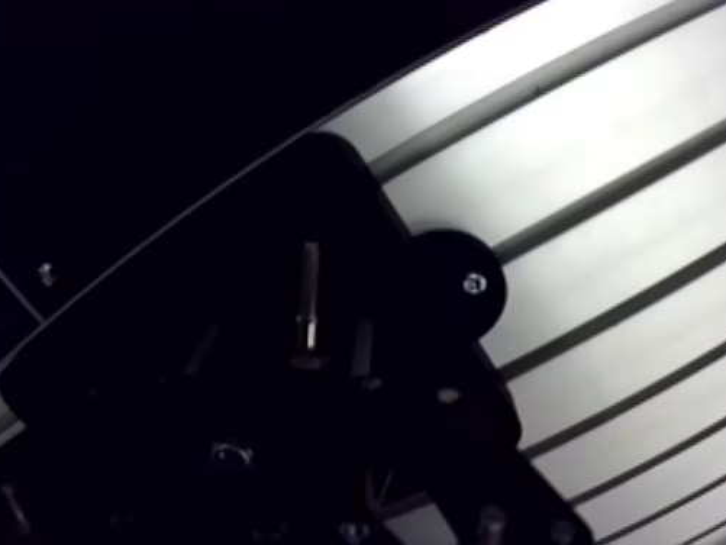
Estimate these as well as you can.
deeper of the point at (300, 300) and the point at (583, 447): point at (583, 447)
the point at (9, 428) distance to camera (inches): 10.0
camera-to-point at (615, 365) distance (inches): 8.7
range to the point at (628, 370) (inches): 8.7
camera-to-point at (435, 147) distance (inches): 7.4
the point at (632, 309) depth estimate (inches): 8.3
